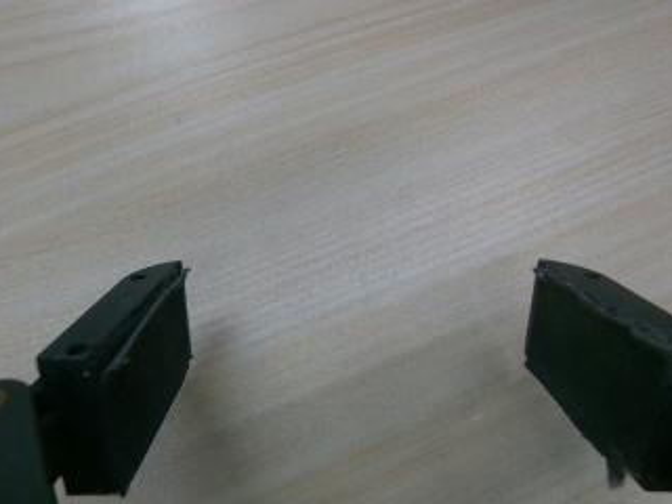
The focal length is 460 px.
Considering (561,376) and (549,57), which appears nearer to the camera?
(561,376)

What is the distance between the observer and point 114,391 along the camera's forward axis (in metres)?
0.060

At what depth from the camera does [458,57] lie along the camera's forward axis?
144 millimetres

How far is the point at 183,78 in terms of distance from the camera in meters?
0.136

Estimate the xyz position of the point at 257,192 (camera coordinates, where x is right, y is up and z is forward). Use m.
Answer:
(-0.021, 0.016, 0.121)

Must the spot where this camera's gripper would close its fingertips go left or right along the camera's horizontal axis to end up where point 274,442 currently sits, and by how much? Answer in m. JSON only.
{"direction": "left", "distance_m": 0.020}

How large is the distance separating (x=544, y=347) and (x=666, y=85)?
0.113 meters

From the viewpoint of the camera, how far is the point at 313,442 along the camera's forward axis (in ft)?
0.319

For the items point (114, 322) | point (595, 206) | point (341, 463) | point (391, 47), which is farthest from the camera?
point (391, 47)

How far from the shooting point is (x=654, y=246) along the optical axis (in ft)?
0.394

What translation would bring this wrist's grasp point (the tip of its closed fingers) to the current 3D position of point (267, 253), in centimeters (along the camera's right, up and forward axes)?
(-2.4, 0.6, 0.1)

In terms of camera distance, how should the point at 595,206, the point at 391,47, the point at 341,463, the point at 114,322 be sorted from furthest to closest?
the point at 391,47 → the point at 595,206 → the point at 341,463 → the point at 114,322

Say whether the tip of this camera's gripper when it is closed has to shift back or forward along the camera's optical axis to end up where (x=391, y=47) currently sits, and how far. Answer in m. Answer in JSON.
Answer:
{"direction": "forward", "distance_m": 0.032}

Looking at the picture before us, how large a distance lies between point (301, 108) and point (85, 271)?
74 mm

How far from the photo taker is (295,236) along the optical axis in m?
0.117

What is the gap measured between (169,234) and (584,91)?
0.129m

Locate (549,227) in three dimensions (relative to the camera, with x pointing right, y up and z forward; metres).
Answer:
(0.056, 0.006, 0.121)

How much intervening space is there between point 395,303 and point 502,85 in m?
0.079

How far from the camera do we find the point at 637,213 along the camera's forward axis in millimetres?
124

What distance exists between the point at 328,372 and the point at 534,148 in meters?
0.086

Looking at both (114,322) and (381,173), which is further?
(381,173)

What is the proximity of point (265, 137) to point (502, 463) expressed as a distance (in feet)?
0.329

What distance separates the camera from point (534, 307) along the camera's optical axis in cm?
8.4

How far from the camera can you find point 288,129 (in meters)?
0.130

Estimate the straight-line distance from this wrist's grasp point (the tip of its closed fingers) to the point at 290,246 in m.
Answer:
0.020

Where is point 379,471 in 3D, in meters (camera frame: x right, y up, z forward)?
(0.009, -0.046, 0.096)

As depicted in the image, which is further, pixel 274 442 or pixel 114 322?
pixel 274 442
